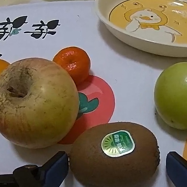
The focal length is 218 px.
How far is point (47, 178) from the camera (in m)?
0.102
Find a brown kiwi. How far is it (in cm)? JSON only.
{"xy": [114, 155], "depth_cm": 12.2}
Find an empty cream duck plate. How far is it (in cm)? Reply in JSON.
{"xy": [166, 17], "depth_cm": 29.4}
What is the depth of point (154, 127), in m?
0.189
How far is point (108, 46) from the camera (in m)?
0.259
